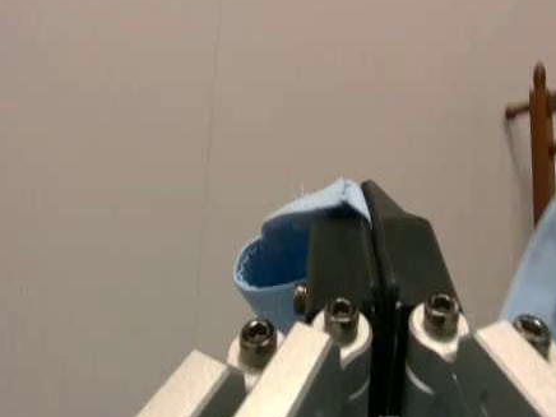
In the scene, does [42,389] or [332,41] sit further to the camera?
[332,41]

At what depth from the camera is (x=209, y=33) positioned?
60.4 cm

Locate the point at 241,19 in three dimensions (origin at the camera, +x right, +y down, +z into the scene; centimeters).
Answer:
(-5.3, -21.2, 63.0)

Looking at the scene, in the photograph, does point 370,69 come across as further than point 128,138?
Yes

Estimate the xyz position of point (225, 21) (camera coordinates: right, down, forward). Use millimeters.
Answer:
(-76, -206, 618)

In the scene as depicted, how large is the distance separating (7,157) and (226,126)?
26.3 cm

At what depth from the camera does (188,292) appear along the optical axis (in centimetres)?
58.2

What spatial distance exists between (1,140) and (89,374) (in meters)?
0.234

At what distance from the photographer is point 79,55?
54.3 cm

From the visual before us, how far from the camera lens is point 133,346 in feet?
1.837

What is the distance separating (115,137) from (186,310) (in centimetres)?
19.4

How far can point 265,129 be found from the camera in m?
0.640

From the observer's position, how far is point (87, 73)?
21.42 inches

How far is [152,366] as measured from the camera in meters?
0.569

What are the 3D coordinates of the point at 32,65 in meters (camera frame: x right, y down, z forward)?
(-0.292, -0.128, 0.527)

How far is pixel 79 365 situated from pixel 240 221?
0.243 metres

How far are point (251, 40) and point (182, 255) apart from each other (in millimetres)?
262

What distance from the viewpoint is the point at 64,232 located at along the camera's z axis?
0.532 metres

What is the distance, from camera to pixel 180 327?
0.579m

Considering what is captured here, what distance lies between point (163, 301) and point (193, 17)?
298 mm

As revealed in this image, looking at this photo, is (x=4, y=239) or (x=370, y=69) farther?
(x=370, y=69)
